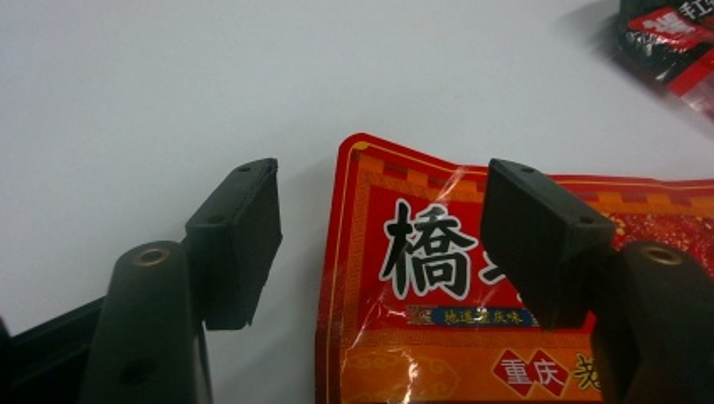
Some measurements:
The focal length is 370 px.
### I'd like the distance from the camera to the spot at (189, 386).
4.5 cm

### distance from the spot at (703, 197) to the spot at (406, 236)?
12.8 cm

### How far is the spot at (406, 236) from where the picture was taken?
12.3 cm

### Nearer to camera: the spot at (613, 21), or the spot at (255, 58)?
the spot at (255, 58)

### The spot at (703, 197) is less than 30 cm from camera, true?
yep

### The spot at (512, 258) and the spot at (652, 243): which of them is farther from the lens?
the spot at (512, 258)

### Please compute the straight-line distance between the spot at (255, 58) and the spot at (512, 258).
13.8 cm

